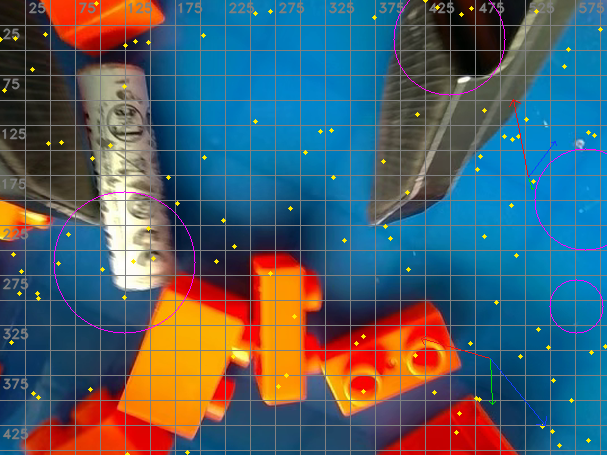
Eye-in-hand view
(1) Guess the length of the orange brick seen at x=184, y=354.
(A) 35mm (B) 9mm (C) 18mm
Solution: A
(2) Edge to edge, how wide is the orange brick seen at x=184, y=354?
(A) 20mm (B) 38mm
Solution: A
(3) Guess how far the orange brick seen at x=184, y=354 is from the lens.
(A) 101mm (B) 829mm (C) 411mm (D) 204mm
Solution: A
